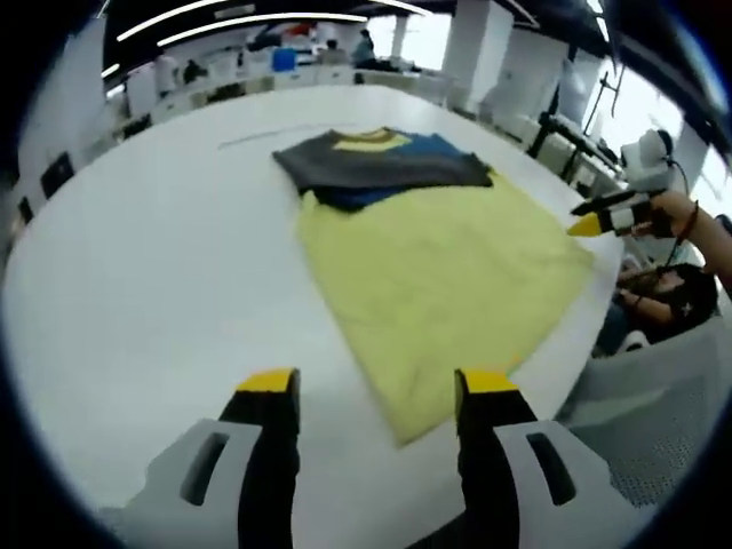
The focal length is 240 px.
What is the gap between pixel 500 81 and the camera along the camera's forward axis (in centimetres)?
300.8

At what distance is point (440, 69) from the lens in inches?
127.93

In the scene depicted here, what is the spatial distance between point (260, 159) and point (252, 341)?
11.13 inches

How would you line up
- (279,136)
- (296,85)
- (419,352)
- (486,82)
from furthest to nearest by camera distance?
(486,82) → (296,85) → (279,136) → (419,352)

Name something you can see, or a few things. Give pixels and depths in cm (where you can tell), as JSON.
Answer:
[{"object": "white table", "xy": [136, 264]}, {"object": "garment", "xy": [440, 286], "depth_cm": 19.6}]

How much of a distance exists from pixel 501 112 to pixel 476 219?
477.6 cm

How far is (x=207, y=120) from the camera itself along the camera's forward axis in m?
0.478

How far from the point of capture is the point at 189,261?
0.584ft

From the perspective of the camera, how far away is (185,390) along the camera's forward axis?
0.366ft

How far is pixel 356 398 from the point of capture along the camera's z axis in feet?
0.436

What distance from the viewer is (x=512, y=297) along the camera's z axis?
19.7 cm

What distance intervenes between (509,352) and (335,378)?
5.19 inches

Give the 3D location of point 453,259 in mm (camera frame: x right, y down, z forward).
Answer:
(73, -10, 218)

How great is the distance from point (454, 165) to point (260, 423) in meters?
0.393

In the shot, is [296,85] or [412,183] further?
[296,85]

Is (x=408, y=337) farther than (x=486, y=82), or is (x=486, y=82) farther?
(x=486, y=82)

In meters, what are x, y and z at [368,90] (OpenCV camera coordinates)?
(-0.026, -0.716, 0.786)

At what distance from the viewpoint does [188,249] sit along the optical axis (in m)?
0.186
